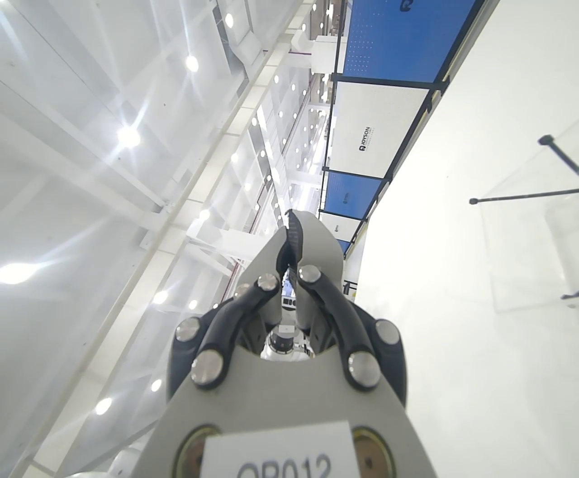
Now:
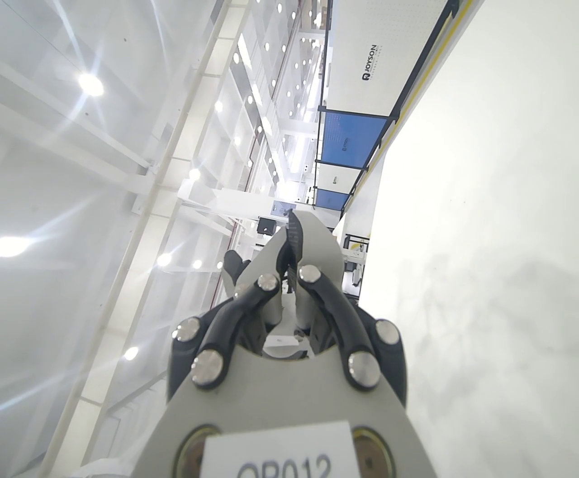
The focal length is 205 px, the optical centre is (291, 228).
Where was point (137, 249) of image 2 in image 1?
[137, 283]
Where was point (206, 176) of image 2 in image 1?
[215, 216]
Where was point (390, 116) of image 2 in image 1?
[384, 178]
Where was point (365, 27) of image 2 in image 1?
[360, 115]
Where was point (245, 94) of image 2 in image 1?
[258, 149]
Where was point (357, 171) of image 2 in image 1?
[357, 221]
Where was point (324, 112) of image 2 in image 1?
[327, 171]
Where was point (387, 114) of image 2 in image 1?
[382, 176]
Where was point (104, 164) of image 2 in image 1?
[125, 201]
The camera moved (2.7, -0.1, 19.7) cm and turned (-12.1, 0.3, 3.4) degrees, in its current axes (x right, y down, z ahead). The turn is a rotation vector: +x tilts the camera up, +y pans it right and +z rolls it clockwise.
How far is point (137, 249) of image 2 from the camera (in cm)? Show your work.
Same point in image 1: (137, 283)
Lens distortion: small
Corrected for the turn = (137, 283) rotated by (12.1, -0.3, -3.4) degrees = (143, 247)
Shift in x = 143 - 137 = 6 px, too small to triangulate
Estimated depth ≈ 564.3 cm
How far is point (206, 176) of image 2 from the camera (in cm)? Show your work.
Same point in image 1: (215, 216)
Lens distortion: small
Corrected for the turn = (215, 216) rotated by (12.1, -0.3, -3.4) degrees = (209, 176)
Shift in x = 209 - 206 = 3 px, too small to triangulate
Estimated depth ≈ 698.4 cm
